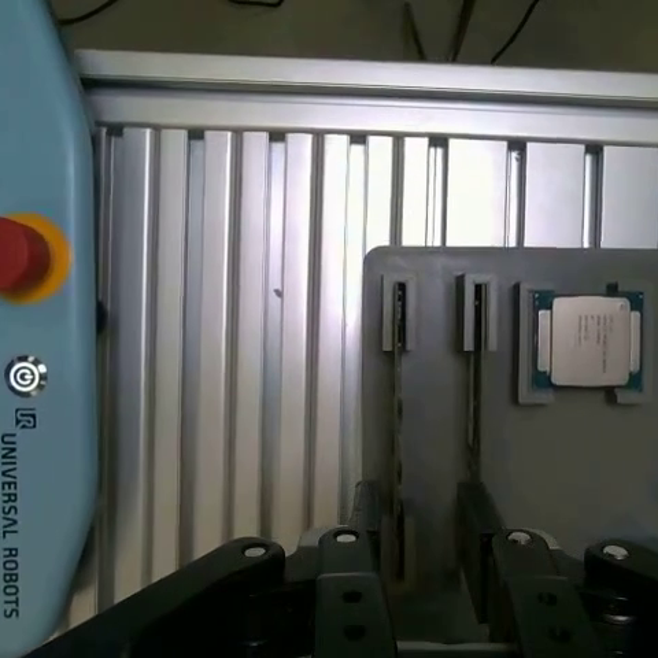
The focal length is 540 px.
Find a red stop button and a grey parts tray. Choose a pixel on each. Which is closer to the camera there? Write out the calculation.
Red stop button: at (2, 252), depth ~ 20.5 cm
Grey parts tray: at (583, 466), depth ~ 26.6 cm
Depths: 20.5 < 26.6
Closer to the camera: red stop button
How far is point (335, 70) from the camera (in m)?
0.27
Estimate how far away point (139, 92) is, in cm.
26.8
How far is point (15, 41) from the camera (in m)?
0.22
